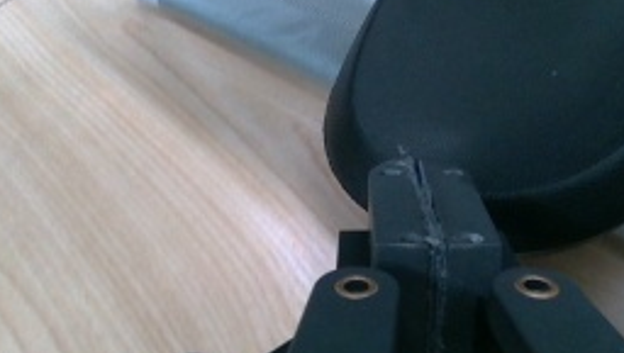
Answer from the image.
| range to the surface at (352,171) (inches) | 5 |
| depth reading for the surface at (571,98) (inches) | 4 |
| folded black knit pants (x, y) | not found |
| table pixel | (40,222) |
